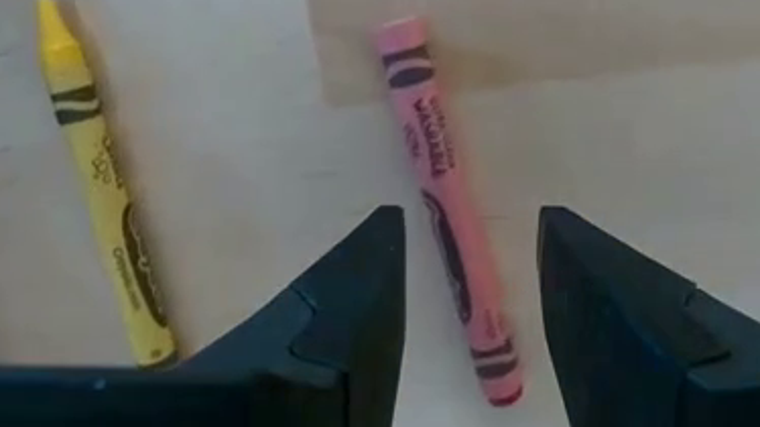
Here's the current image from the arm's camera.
1. If the wrist camera were remounted upside down, on which side of the gripper would the yellow crayon at x=98, y=179 show up in its photos, left or right?
right
2. When shrinking the frame from the right edge only, which survives the crop longest, the yellow crayon at x=98, y=179 or the pink crayon at x=446, y=232?
the yellow crayon
